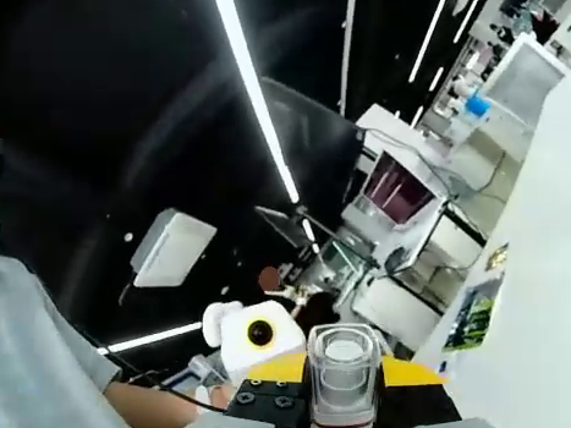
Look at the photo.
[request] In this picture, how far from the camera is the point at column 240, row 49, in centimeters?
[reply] 163.1 cm
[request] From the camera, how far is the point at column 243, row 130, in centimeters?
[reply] 284.6 cm
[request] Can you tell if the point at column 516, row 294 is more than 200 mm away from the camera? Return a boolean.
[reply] True
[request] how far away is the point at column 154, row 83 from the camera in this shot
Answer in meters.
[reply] 1.718 m
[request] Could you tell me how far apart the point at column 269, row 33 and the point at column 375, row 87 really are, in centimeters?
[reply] 307.3 cm
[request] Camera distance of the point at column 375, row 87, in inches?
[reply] 173.7 in
